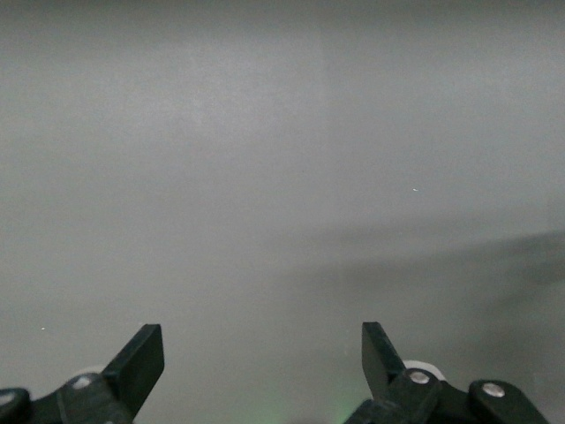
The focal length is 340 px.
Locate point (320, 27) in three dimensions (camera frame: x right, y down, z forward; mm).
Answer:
(55, -293, 529)

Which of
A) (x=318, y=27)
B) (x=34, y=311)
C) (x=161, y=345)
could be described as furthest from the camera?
(x=34, y=311)

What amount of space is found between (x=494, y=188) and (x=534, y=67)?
0.644 feet

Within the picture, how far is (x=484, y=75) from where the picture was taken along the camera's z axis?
54.0cm

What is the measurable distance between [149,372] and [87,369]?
654 millimetres

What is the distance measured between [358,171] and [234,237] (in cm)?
24.0

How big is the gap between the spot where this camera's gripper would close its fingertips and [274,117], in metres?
0.45

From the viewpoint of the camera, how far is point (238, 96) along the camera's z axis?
55.1 centimetres

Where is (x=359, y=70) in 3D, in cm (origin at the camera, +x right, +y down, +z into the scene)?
(11.8, -23.1, 54.1)

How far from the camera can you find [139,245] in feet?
1.98

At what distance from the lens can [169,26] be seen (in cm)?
53.1

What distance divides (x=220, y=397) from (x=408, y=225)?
48.2 centimetres

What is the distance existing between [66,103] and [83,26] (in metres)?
0.12

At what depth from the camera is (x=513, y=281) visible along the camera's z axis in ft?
1.99

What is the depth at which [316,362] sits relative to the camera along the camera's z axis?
2.112ft

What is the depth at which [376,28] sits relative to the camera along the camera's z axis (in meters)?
0.53

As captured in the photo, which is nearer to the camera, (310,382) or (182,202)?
(182,202)

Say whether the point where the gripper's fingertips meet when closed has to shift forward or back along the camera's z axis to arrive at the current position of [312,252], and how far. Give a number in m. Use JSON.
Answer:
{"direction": "forward", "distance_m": 0.437}

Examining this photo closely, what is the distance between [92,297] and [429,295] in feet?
2.02

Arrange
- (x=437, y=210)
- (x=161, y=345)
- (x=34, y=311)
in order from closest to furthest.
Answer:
(x=161, y=345) → (x=437, y=210) → (x=34, y=311)

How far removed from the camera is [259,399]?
662mm

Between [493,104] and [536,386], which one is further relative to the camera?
[536,386]

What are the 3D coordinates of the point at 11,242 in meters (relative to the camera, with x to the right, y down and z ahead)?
(-0.487, 0.047, 0.604)

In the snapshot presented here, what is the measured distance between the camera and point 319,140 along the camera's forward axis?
56.3 cm

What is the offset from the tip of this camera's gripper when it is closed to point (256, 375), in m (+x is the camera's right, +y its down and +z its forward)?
(-0.045, 0.243, 0.487)

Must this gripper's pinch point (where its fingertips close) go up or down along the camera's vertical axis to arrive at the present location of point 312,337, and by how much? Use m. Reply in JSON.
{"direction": "down", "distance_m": 0.164}

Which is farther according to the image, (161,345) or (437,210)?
(437,210)
